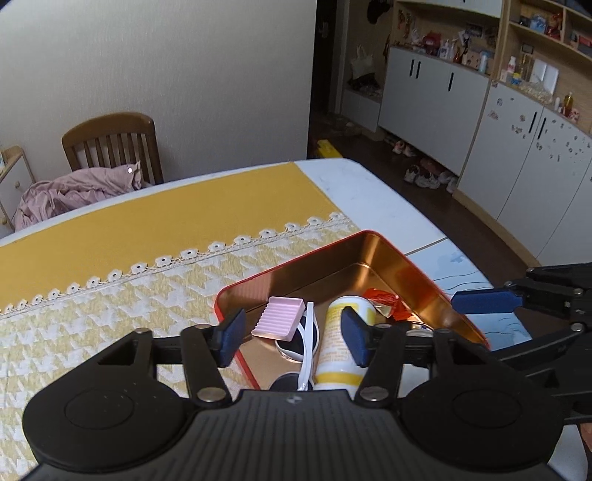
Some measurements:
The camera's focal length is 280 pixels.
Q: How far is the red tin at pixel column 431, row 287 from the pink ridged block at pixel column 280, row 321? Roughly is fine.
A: 0.15 meters
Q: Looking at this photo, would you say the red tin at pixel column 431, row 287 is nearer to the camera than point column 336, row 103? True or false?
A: true
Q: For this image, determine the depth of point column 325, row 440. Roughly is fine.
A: 0.04 meters
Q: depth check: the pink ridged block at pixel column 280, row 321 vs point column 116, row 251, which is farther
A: point column 116, row 251
